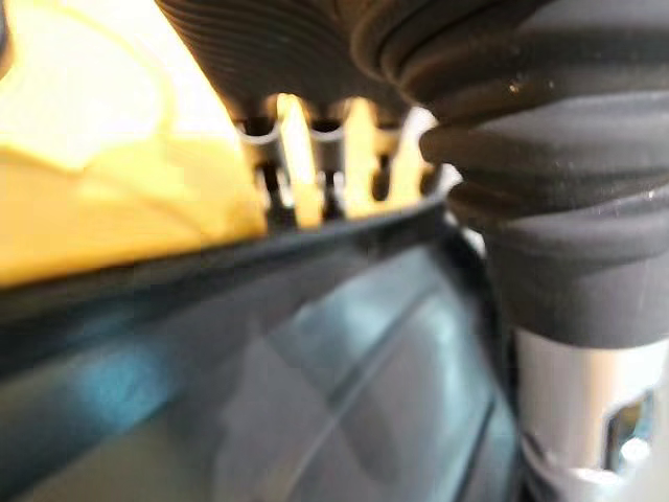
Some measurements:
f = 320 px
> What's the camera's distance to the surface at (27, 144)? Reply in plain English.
The surface at (27, 144) lies at roughly 9.5cm from the camera.
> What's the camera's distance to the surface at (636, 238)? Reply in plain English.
The surface at (636, 238) lies at roughly 4.9cm from the camera.
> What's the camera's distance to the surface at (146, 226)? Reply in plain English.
The surface at (146, 226) lies at roughly 10.9cm from the camera.
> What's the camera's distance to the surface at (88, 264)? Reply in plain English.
The surface at (88, 264) lies at roughly 9.7cm from the camera.
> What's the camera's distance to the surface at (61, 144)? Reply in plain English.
The surface at (61, 144) lies at roughly 10.0cm from the camera.
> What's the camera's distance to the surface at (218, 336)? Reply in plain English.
The surface at (218, 336) lies at roughly 8.4cm from the camera.
